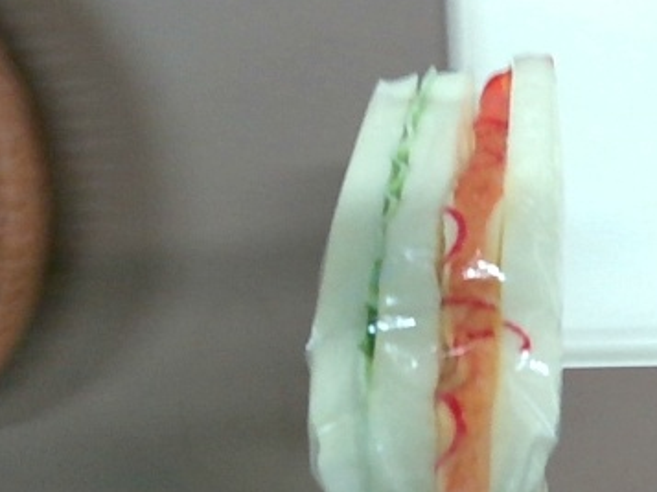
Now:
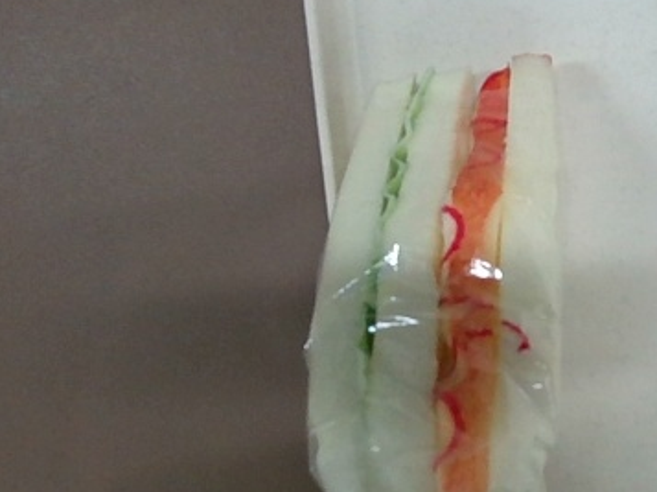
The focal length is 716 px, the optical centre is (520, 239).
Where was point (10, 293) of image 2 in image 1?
[242, 168]
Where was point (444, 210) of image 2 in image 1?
moved
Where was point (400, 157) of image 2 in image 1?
moved
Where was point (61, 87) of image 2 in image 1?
[287, 40]
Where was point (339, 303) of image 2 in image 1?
moved
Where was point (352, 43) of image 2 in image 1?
[476, 26]
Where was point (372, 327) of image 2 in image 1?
moved
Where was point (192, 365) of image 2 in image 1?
hidden
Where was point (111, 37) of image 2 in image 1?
[323, 11]
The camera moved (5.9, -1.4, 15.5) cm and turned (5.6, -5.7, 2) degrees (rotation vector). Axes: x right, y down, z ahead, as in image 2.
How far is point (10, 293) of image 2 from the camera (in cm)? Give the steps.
In image 1: (242, 168)
Lens distortion: small
Corrected for the turn = (242, 168) rotated by (-5.6, 5.7, -2) degrees = (321, 248)
Parallax in x = 321 - 10 = 311 px
Pixels from centre = 321 - 520 = -199 px
Depth = (focal length × move right - pixels from centre × move ahead) / parallax = (716 × 5.9 - (-199) × 15.5) / 311 = (4224.4 - (-3084.5)) / 311 = 7308.9 / 311 = 23.5 cm
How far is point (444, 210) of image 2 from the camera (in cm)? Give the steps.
In image 1: it moved, so can't triangulate
Estimated depth ≈ 14.9 cm
